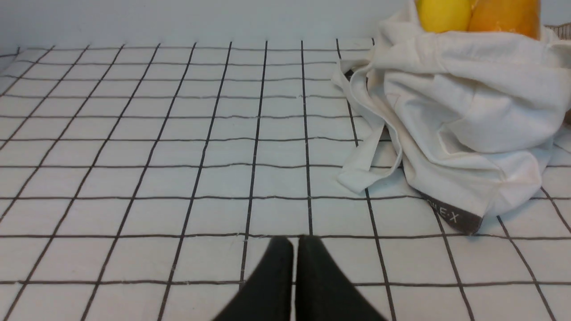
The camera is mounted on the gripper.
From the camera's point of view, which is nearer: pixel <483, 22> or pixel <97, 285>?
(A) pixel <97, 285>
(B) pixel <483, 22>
A
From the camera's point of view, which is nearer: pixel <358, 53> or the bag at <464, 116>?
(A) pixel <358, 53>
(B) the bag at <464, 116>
B
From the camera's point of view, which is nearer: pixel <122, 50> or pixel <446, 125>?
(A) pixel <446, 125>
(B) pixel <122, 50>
A
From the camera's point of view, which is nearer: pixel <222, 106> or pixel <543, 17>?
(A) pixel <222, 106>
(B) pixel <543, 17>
A
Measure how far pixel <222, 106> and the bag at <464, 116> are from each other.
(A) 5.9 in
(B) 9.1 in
B
